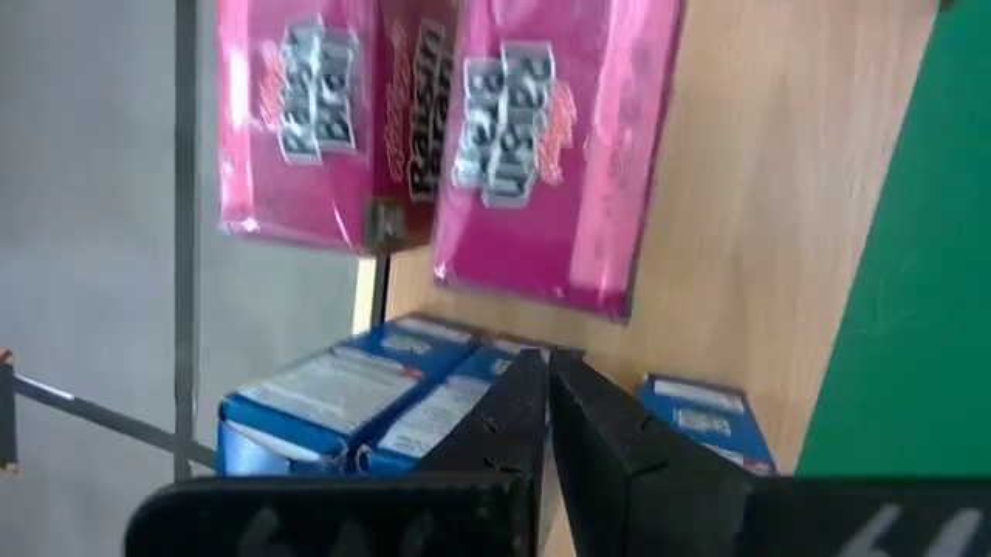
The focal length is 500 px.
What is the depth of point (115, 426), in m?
1.632
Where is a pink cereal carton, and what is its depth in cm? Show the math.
Position in the image: (562, 61)
Edge pixels: (449, 125), (653, 160)
Apparent size = sqrt((653 - 449)^2 + (160 - 125)^2) = 207 px
True size: about 4.1 cm
Distance = focal length * true size / apparent size = 500 * 4.1 / 207 = 9.9 cm
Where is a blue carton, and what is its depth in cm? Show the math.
Position in the image: (703, 409)
Edge pixels: (648, 377), (765, 441)
Apparent size = sqrt((765 - 648)^2 + (441 - 377)^2) = 133 px
True size: about 5.0 cm
Distance = focal length * true size / apparent size = 500 * 5.0 / 133 = 18.8 cm
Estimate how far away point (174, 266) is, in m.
1.433
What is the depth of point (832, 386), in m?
0.236
